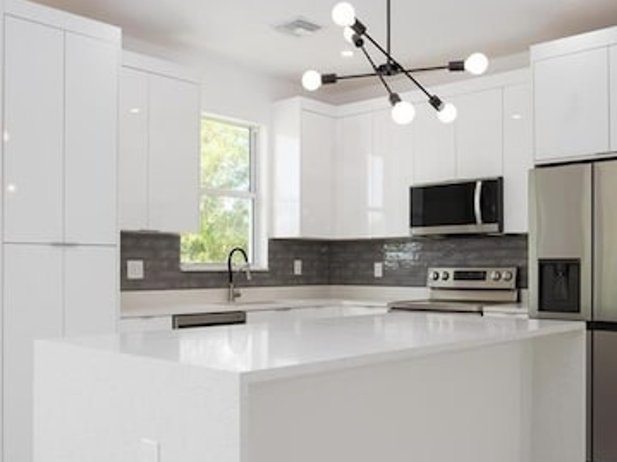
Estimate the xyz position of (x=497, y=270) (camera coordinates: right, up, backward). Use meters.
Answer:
(1.32, -0.28, -5.00)

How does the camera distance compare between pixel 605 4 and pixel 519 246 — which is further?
pixel 519 246

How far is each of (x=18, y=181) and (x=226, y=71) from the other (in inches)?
85.7

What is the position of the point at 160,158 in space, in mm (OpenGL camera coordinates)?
(-917, 444, -4390)

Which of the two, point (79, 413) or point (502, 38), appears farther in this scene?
point (502, 38)

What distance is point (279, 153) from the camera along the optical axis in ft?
18.2

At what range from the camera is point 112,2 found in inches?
161

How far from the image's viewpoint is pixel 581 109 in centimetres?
413

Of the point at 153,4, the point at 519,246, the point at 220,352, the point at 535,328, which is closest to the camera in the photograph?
the point at 220,352

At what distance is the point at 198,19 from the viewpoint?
437 centimetres

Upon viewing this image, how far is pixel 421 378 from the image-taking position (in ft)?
8.88

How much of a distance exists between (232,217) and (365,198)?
3.38 ft

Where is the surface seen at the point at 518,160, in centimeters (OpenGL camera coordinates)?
(136, 45, -468)

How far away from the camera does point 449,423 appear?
9.35ft

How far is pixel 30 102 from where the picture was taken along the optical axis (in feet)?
11.6

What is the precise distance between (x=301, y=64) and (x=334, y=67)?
26cm

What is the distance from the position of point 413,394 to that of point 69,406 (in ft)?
4.11

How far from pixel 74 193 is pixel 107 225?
26 centimetres

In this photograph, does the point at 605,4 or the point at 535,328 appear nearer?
the point at 535,328

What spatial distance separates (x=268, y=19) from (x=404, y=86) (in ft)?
5.46

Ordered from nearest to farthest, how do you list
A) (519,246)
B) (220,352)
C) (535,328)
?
(220,352)
(535,328)
(519,246)

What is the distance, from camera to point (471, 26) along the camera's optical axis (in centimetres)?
451

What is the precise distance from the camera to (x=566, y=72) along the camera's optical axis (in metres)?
4.20
